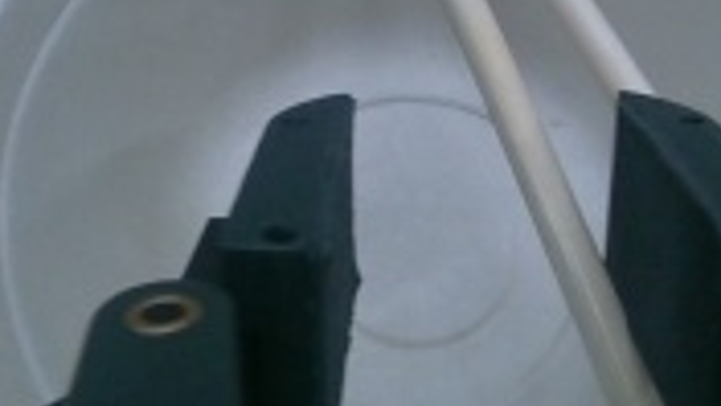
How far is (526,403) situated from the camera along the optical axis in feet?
0.473

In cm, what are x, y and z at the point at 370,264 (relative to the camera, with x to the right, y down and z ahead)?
(0.2, 1.0, 15.4)

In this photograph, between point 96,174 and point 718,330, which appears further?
point 96,174

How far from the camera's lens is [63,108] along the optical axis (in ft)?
0.425

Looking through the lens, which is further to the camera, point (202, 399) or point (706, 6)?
point (706, 6)

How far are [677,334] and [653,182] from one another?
0.015 meters

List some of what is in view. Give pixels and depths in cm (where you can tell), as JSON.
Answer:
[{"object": "white disposable bowl", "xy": [116, 137], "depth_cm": 14.0}, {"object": "pale wooden chopsticks", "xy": [489, 14]}]

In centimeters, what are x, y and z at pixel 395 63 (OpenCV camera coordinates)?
(0.7, -2.7, 17.0)

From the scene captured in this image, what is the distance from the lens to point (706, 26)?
5.52 inches

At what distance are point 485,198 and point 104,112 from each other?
6.7cm

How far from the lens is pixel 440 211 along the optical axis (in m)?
0.158

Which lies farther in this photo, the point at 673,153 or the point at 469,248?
the point at 469,248

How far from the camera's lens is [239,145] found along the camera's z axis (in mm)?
164

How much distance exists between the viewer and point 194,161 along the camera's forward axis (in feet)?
0.520

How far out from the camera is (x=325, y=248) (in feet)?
0.244

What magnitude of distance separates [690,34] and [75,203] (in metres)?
0.100

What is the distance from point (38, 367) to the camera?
0.111 metres

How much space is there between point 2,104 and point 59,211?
17 mm
